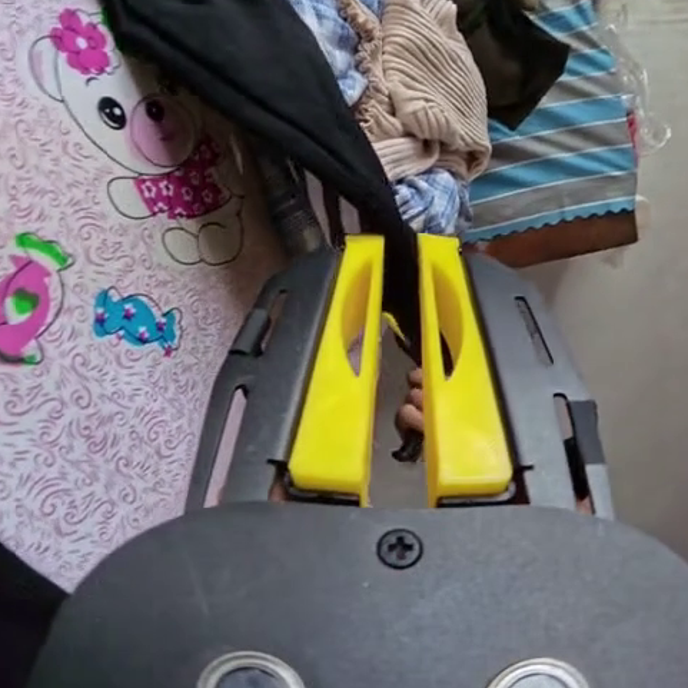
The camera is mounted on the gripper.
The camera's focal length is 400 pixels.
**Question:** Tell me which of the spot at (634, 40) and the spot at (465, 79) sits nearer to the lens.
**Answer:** the spot at (465, 79)

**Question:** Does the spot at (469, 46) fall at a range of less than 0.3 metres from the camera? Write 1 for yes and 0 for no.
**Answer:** 0

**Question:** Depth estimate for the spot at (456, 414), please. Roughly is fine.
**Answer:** roughly 0.08 metres

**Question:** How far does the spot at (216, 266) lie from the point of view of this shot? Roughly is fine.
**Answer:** roughly 0.18 metres

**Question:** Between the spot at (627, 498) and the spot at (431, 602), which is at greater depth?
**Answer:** the spot at (627, 498)

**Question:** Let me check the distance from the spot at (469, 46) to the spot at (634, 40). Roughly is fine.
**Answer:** roughly 1.14 metres

